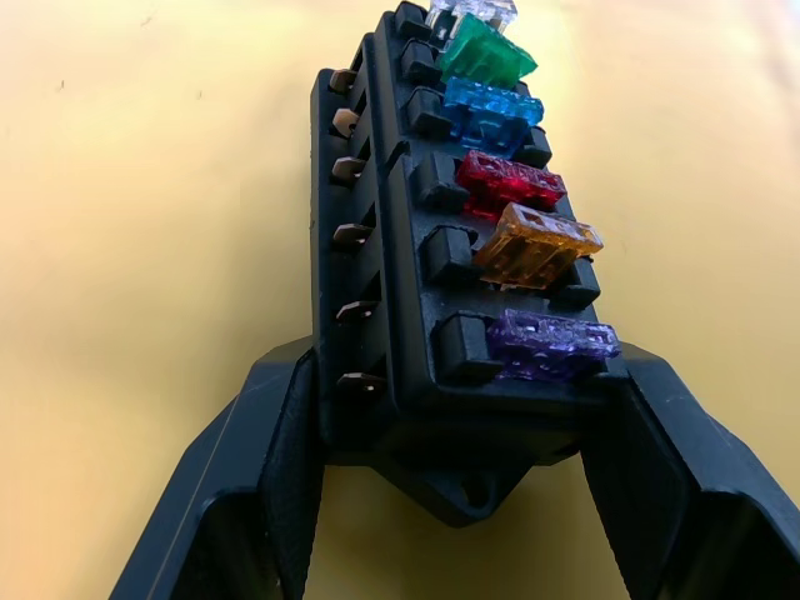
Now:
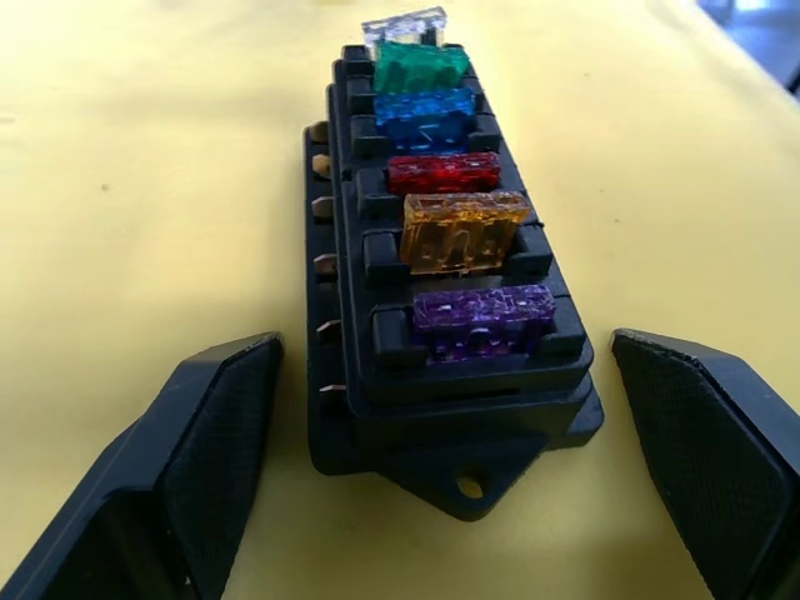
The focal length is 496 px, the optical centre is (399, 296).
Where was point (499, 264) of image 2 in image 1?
moved
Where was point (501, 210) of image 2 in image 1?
moved
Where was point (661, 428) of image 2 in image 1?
on the gripper
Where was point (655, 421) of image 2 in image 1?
on the gripper
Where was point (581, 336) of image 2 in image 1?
on the gripper
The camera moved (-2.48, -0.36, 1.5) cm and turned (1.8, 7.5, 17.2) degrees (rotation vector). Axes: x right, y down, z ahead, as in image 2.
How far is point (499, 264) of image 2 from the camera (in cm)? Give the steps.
Match in image 1: it moved, so can't triangulate
Depth by eye ≈ 9.1 cm
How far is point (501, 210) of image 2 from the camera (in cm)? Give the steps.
Match in image 1: it moved, so can't triangulate
Depth by eye ≈ 8.5 cm
